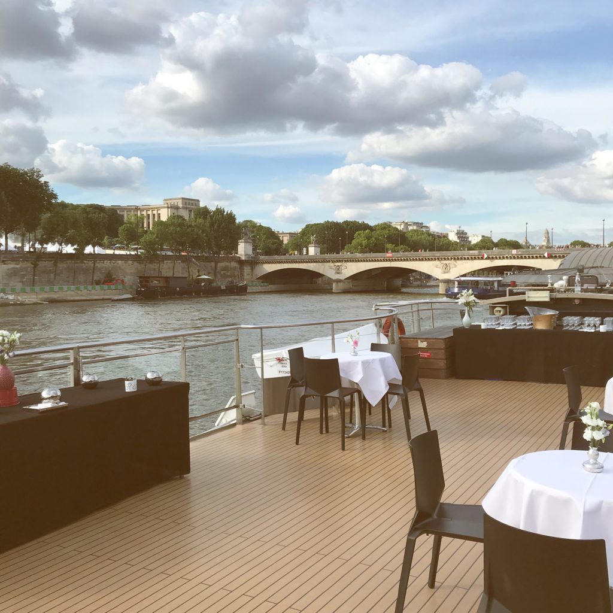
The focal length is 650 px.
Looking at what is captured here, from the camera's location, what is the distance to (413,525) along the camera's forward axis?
2.89 meters

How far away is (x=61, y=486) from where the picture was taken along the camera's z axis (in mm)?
4098

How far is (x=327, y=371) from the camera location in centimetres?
589

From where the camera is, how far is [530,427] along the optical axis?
6625 millimetres

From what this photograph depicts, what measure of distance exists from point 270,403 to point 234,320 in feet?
98.3

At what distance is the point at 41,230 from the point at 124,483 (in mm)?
59870

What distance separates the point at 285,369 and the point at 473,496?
25.7 ft

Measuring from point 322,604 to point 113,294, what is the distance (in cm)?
5597

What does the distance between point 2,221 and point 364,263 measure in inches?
1283

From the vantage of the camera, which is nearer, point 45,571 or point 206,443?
point 45,571

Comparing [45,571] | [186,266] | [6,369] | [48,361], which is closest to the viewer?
[45,571]

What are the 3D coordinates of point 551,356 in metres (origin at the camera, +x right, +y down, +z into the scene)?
(3.34, 0.68, 8.90)

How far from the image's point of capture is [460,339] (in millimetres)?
9508

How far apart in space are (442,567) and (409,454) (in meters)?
2.21

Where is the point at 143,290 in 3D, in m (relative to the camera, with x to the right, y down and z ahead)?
(-13.70, -1.39, 54.84)

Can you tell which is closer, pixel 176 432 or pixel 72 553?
pixel 72 553

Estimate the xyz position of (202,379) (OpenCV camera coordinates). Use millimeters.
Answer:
(-2843, 1991, 17812)

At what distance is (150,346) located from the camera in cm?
2608

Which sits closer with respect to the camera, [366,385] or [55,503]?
[55,503]

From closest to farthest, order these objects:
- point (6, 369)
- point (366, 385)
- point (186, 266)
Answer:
point (6, 369) → point (366, 385) → point (186, 266)

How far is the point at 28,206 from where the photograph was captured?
50719mm

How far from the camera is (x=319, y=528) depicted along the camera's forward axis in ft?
13.5

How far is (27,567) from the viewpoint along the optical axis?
362 centimetres
